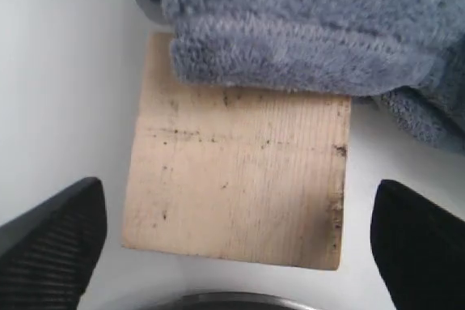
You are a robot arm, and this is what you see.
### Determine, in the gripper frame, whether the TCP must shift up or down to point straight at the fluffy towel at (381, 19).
Up

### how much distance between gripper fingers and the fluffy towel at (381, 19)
About 79 mm

